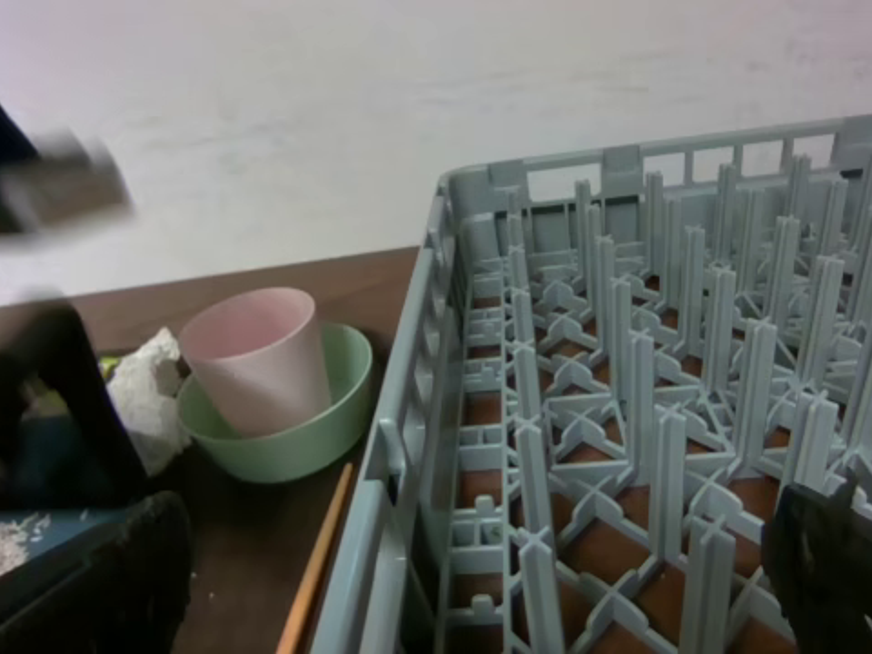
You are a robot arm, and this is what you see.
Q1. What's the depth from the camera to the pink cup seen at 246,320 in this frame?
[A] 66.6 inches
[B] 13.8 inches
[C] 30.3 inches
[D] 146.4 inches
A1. [B] 13.8 inches

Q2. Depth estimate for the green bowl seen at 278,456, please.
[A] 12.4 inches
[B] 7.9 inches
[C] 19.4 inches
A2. [A] 12.4 inches

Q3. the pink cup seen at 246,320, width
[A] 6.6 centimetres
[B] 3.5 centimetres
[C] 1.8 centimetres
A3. [A] 6.6 centimetres

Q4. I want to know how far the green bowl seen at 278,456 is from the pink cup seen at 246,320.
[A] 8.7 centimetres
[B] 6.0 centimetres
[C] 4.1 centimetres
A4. [A] 8.7 centimetres

